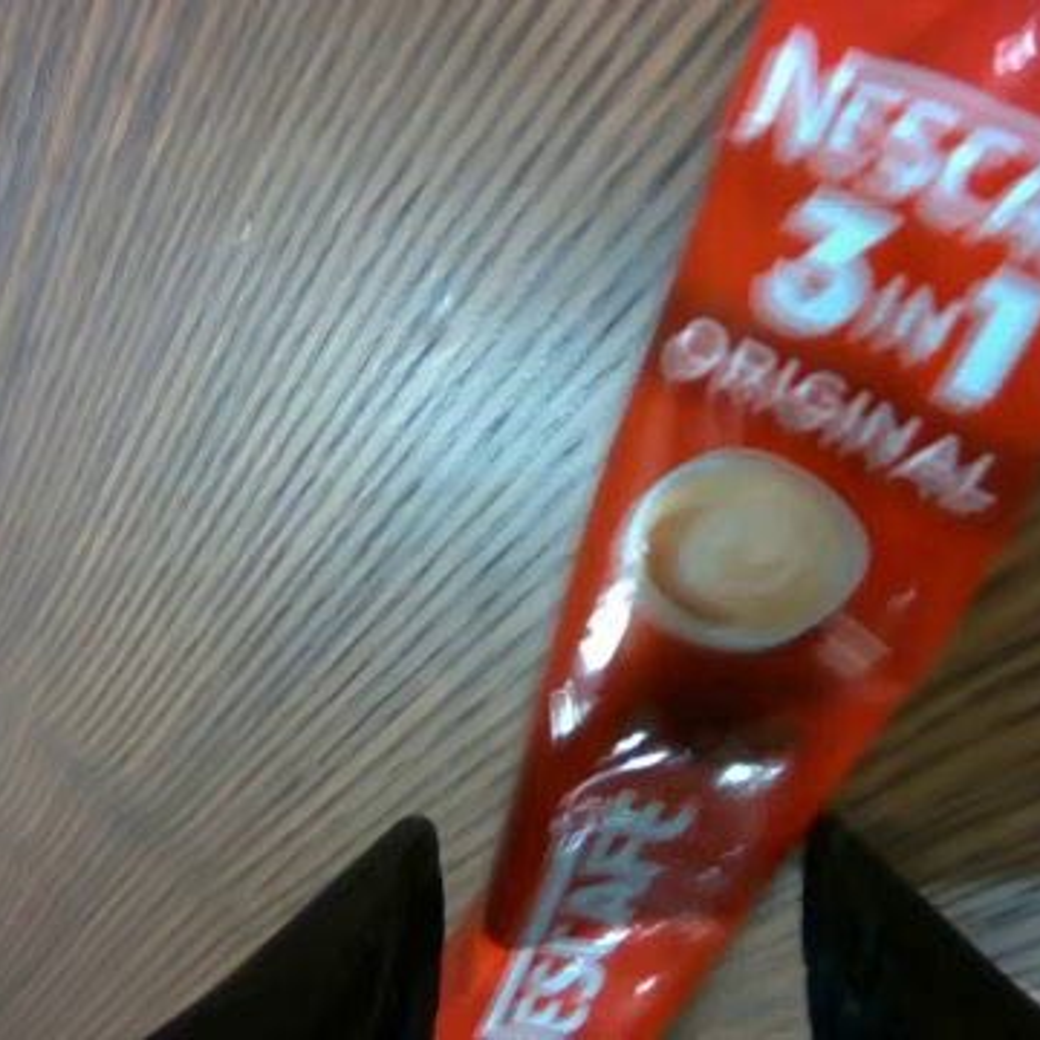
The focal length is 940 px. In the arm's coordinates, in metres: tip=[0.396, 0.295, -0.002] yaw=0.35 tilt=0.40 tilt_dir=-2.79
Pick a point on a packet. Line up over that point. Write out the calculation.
Packet: at (1001, 157)
Spot straight below the gripper: (621, 862)
Gap right in the picture: about 0.026 m
Gap up in the picture: about 0.067 m
Picture right, in the arm's axes = (cos(yaw), sin(yaw)) = (cos(0.35), sin(0.35)) = (0.939, 0.343)
Picture up, in the arm's axes = (-sin(yaw), cos(yaw)) = (-0.343, 0.939)
Move = gap right * picture right + gap up * picture up = 0.026 * (0.939, 0.343) + 0.067 * (-0.343, 0.939) = (0.001, 0.072) m
Target = tip + move = (0.396, 0.295) + (0.001, 0.072) = (0.397, 0.367) m
Length of the move = sqrt(0.001^2 + 0.072^2) = 0.072 m
Lined up before moving (within 0.02 m)? 0.072 >= 0.02, so no
